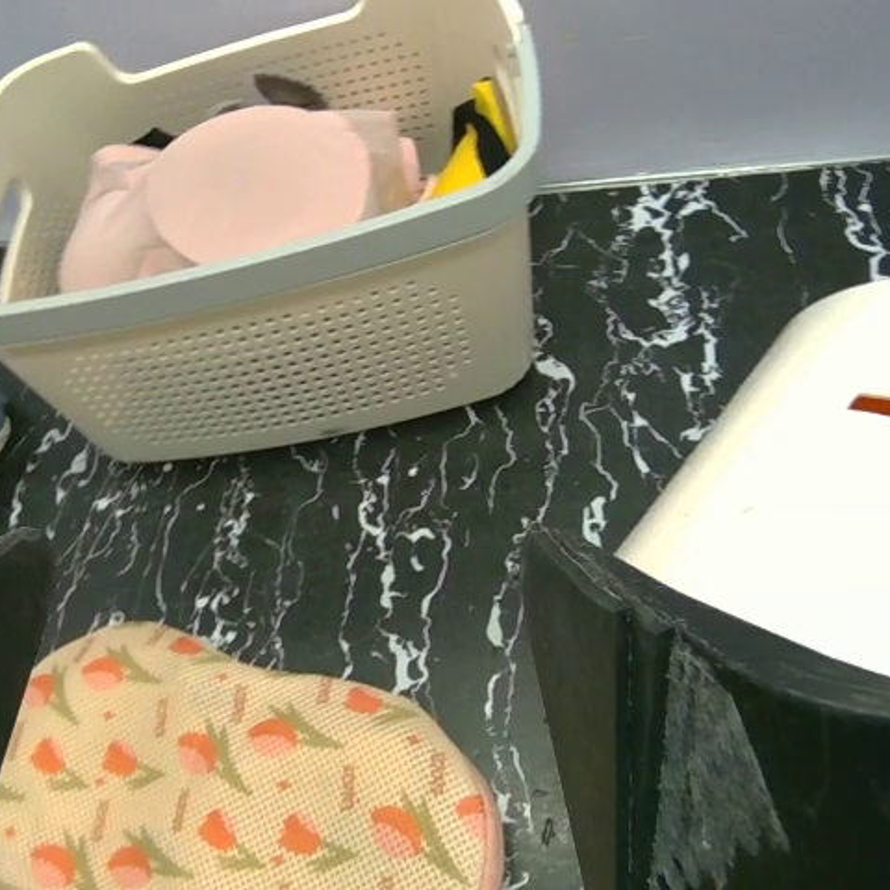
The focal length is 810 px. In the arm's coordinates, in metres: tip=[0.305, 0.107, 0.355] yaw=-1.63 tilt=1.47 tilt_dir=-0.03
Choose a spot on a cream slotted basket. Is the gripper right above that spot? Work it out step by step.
Cream slotted basket: at (347, 332)
Spot straight below the gripper: (488, 815)
Error right in the image ~ -0.039 m
Error up in the image ~ 0.250 m
Image right, in the arm's axes = (cos(yaw), sin(yaw)) = (cos(-1.63), sin(-1.63)) = (-0.059, -0.998)
Image up, in the arm's axes = (-sin(yaw), cos(yaw)) = (0.998, -0.059)
Move = error right * image right + error up * image up = -0.039 * (-0.059, -0.998) + 0.250 * (0.998, -0.059) = (0.252, 0.024) m
Target = tip + move = (0.305, 0.107) + (0.252, 0.024) = (0.557, 0.131) m
Length of the move = sqrt(0.252**2 + 0.024**2) = 0.253 m
Lined up (within 0.02 m)? 0.253 >= 0.02, so no
